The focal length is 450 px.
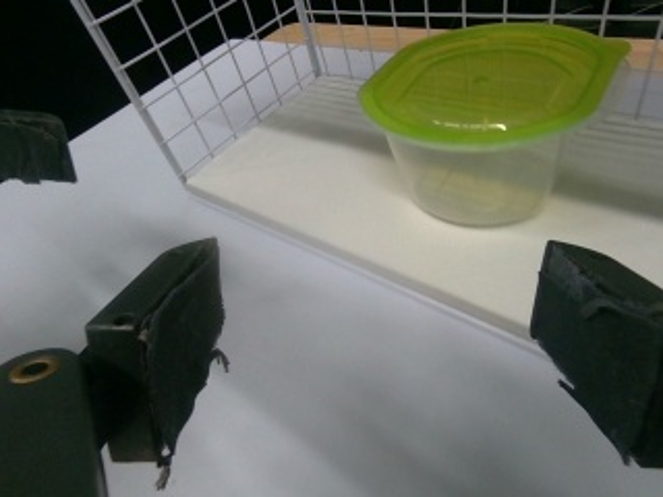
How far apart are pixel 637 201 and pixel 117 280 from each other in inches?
11.36

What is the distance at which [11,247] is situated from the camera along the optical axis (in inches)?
13.27

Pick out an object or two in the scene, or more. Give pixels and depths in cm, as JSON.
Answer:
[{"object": "rounded green lid", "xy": [496, 79], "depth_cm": 20.0}]

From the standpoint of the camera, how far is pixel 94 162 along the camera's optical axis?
403 mm

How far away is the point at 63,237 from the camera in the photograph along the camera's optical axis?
32.9cm

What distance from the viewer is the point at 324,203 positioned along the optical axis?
10.28 inches

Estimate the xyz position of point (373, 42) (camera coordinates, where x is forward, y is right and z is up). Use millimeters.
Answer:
(458, 43, 211)

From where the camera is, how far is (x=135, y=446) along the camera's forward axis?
0.069m

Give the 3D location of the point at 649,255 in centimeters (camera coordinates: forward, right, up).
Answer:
(18.5, 13.2, -0.3)

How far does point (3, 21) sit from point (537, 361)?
2.383ft

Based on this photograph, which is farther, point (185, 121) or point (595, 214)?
point (185, 121)

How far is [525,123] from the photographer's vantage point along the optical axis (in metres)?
0.167

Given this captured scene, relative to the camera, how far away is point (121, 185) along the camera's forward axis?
0.363 metres

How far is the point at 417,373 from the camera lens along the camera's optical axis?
19.1cm

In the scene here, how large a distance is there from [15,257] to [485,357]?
327 millimetres

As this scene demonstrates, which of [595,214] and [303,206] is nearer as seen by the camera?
[595,214]

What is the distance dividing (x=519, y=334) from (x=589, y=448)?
4.7cm
